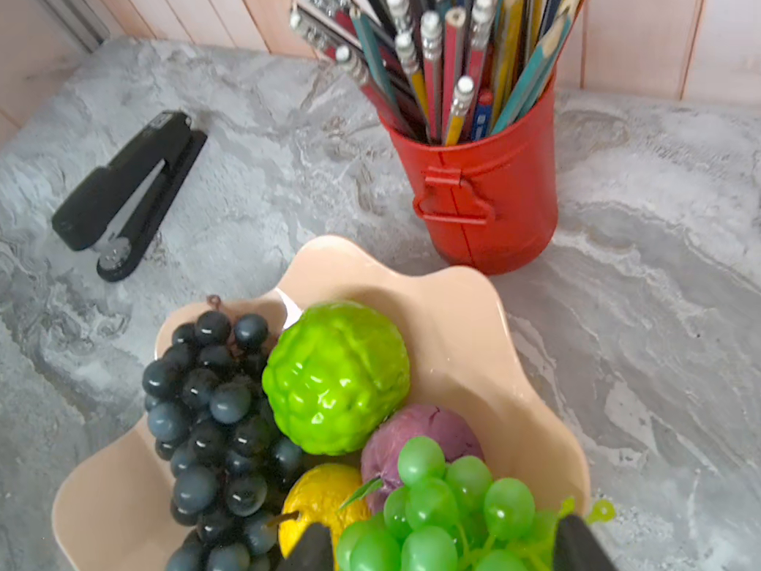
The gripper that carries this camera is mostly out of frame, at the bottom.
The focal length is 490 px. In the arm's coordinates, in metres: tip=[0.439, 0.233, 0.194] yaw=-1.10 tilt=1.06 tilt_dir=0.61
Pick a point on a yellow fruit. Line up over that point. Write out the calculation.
Yellow fruit: at (323, 489)
Where the gripper would land: (490, 569)
Gap right in the image ≈ -0.082 m
Gap up in the image ≈ 0.034 m
Image right, in the arm's axes = (cos(yaw), sin(yaw)) = (cos(-1.10), sin(-1.10)) = (0.454, -0.891)
Image up, in the arm's axes = (-sin(yaw), cos(yaw)) = (0.891, 0.454)
Move = gap right × image right + gap up × image up = -0.082 × (0.454, -0.891) + 0.034 × (0.891, 0.454) = (-0.007, 0.088) m
Target = tip + move = (0.439, 0.233) + (-0.007, 0.088) = (0.432, 0.321) m
Length of the move = √((-0.007)² + 0.088²) = 0.088 m
Lined up to begin with (within 0.02 m)? 0.088 ≥ 0.02, so no
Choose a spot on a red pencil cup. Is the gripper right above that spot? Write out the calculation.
Red pencil cup: at (484, 187)
Where the gripper would land: (490, 569)
Gap right in the image ≈ 0.005 m
Gap up in the image ≈ 0.161 m
Image right, in the arm's axes = (cos(yaw), sin(yaw)) = (cos(-1.10), sin(-1.10)) = (0.454, -0.891)
Image up, in the arm's axes = (-sin(yaw), cos(yaw)) = (0.891, 0.454)
Move = gap right × image right + gap up × image up = 0.005 × (0.454, -0.891) + 0.161 × (0.891, 0.454) = (0.146, 0.069) m
Target = tip + move = (0.439, 0.233) + (0.146, 0.069) = (0.585, 0.302) m
Length of the move = √(0.146² + 0.069²) = 0.161 m
Lined up (within 0.02 m)? 0.161 ≥ 0.02, so no
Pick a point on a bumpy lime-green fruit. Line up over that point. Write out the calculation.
Bumpy lime-green fruit: at (337, 364)
Where the gripper would land: (490, 569)
Gap right in the image ≈ -0.069 m
Gap up in the image ≈ 0.079 m
Image right, in the arm's axes = (cos(yaw), sin(yaw)) = (cos(-1.10), sin(-1.10)) = (0.454, -0.891)
Image up, in the arm's axes = (-sin(yaw), cos(yaw)) = (0.891, 0.454)
Move = gap right × image right + gap up × image up = -0.069 × (0.454, -0.891) + 0.079 × (0.891, 0.454) = (0.039, 0.097) m
Target = tip + move = (0.439, 0.233) + (0.039, 0.097) = (0.478, 0.330) m
Length of the move = √(0.039² + 0.097²) = 0.105 m
Lined up to begin with (within 0.02 m)? 0.105 ≥ 0.02, so no
